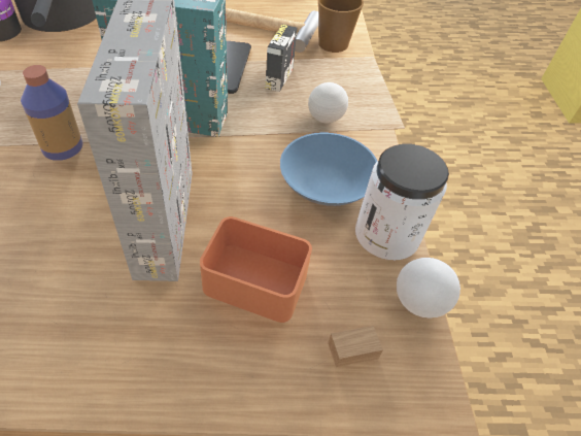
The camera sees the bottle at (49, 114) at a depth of 627 mm.
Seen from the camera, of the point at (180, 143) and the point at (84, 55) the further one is the point at (84, 55).
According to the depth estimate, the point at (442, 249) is 1709 mm from the camera.
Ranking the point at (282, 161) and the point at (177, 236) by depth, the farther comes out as the point at (282, 161).
